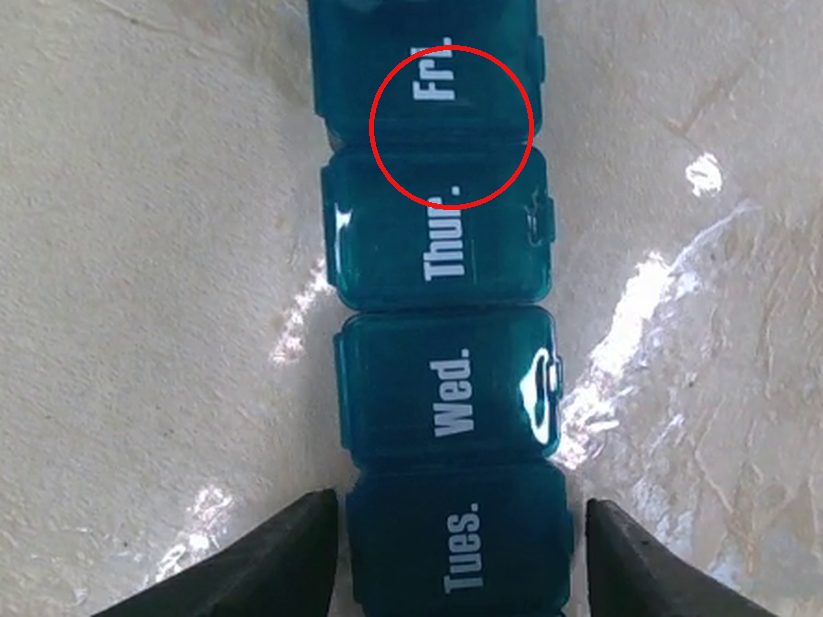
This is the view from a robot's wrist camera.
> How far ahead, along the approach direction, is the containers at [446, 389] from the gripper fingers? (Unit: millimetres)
6 mm
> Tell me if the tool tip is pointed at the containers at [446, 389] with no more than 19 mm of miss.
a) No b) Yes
a) No
